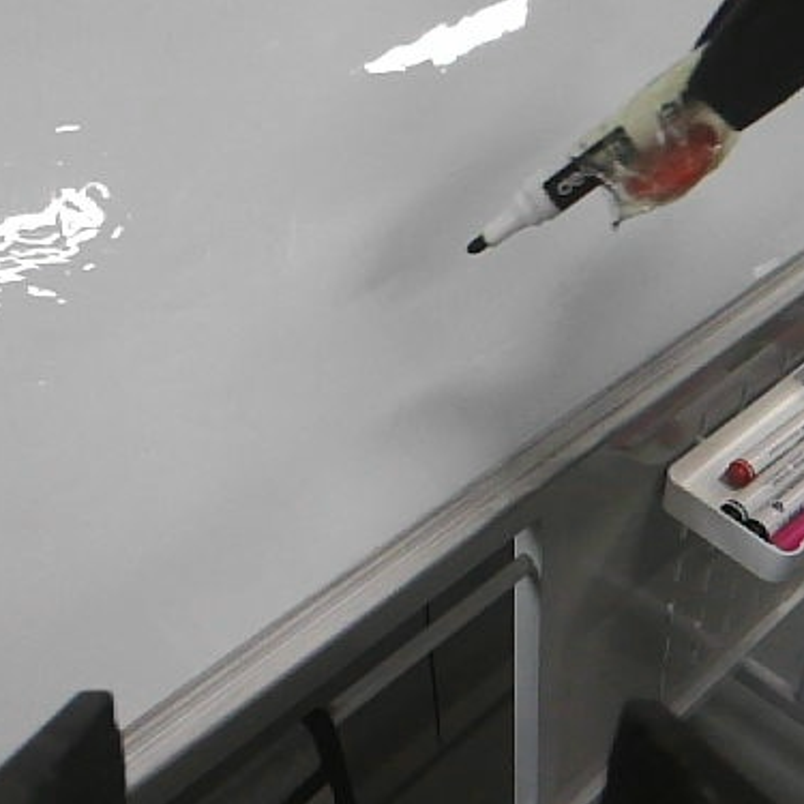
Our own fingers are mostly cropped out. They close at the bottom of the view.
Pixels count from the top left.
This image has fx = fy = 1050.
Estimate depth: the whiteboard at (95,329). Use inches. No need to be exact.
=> 13 inches.
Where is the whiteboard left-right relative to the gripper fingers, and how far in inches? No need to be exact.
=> Left by 3 inches.
